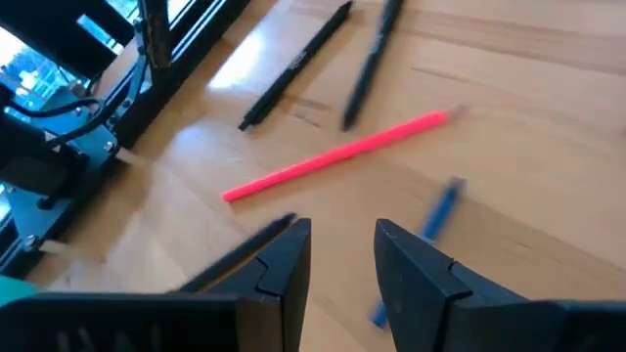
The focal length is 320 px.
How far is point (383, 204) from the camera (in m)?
0.174
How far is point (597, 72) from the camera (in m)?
0.157
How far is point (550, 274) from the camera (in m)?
0.131
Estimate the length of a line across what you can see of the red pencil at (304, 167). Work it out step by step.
Actual span ≈ 15.4 cm
Edge pixels: (223, 198), (450, 113)
Apparent span = √((450 - 223)² + (198 - 113)²) = 242 px
